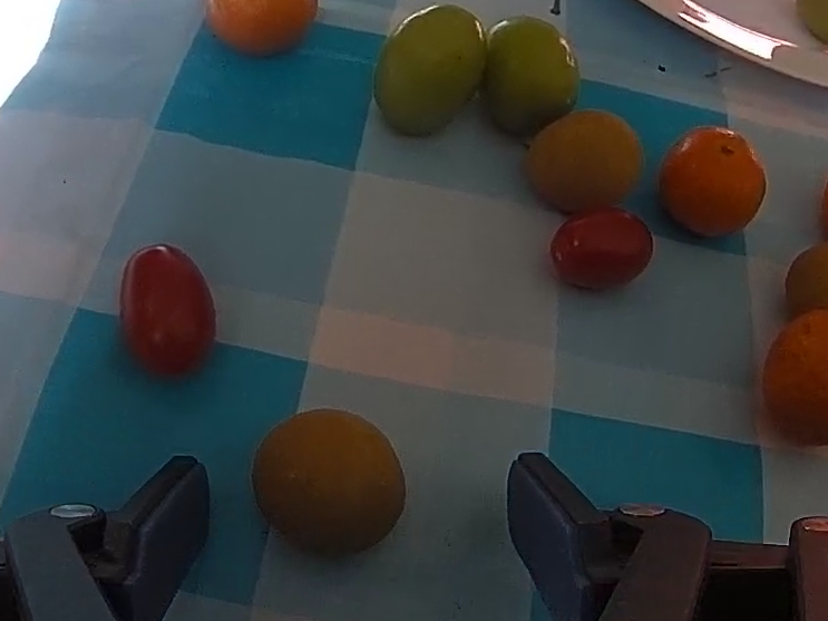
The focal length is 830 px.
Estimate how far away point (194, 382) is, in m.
0.179
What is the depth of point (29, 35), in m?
0.237
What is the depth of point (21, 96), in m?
0.222
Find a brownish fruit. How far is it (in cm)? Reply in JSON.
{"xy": [325, 481], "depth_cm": 14.9}
